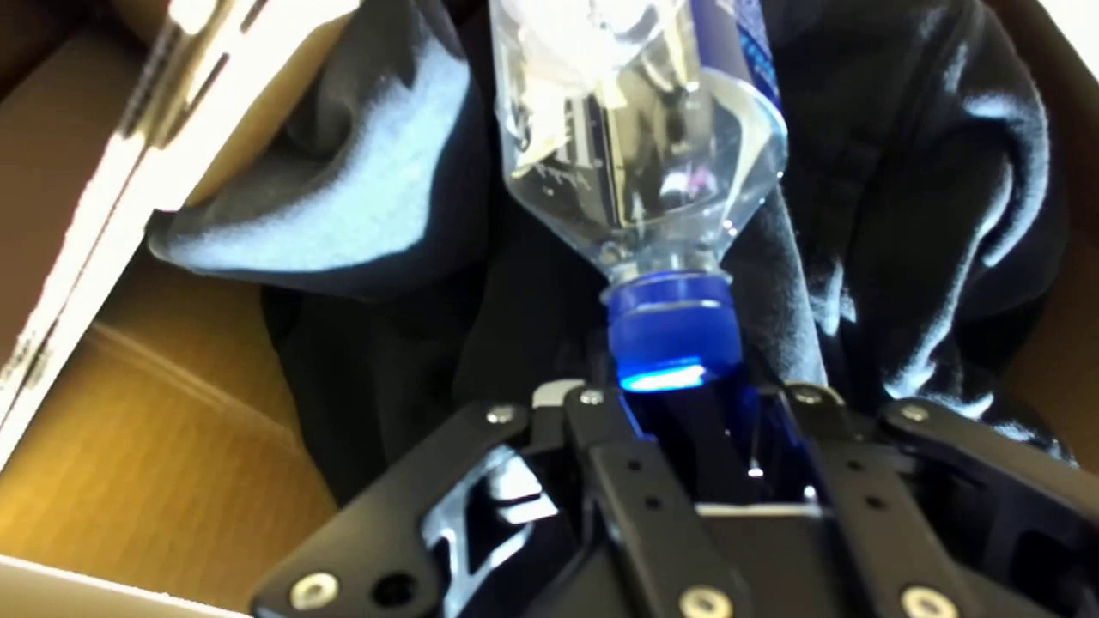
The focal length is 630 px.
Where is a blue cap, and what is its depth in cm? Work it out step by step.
Pixel: (673, 316)
Edges: (609, 339), (735, 322)
Apparent span = √((735 − 609)² + (339 − 322)²) = 127 px
True span ≈ 2.9 cm
Depth = focal length × true span / apparent span = 630 × 2.9 / 127 = 14.4 cm
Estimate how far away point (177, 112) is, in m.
0.099
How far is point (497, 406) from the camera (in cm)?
12.0
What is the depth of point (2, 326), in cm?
23.6
